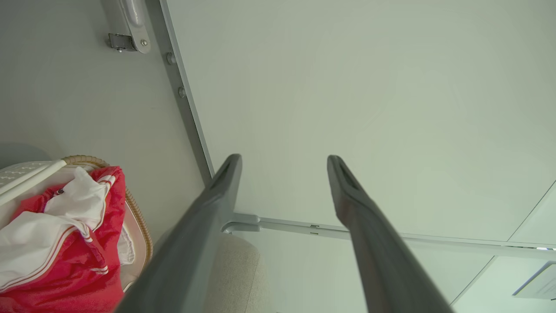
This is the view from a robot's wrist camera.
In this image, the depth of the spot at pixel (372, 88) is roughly 55.7 cm.
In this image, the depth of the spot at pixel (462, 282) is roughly 94.3 cm.
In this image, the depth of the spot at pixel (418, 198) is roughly 73.0 cm.
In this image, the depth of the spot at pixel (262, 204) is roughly 90.8 cm.
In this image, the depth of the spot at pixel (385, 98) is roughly 56.3 cm.
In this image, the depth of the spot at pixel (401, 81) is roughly 53.0 cm.
